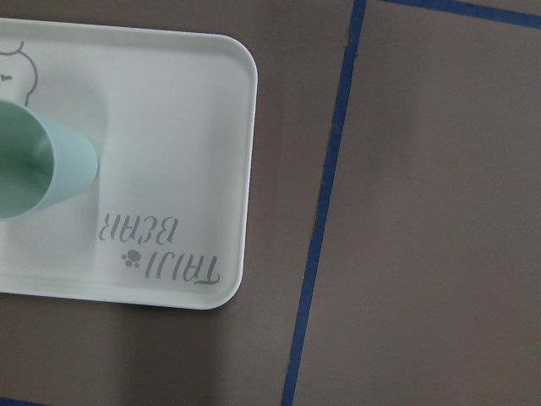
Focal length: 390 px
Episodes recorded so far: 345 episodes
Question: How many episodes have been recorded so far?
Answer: 345 episodes

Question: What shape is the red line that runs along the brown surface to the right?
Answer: The line is blue, and it is straight.

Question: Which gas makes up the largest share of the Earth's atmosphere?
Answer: Nitrogen

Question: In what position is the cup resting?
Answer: The cup appears to be lying on its side.

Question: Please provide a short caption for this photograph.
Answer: Pale green cup on a white tray

Question: what depth is the cup at x=34, y=165 at
Answer: approx. 32.3 centimetres

